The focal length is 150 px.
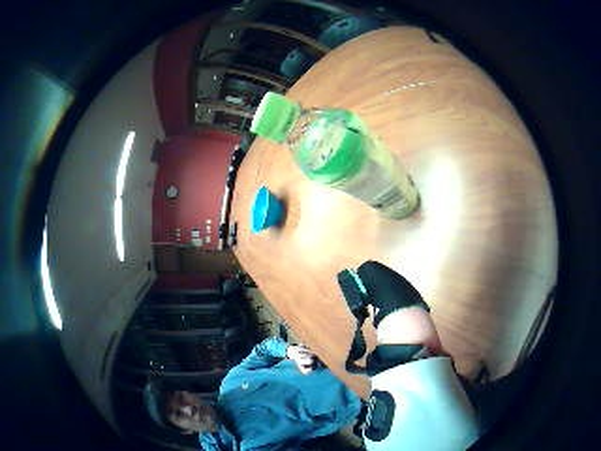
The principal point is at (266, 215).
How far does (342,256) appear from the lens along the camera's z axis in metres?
0.288
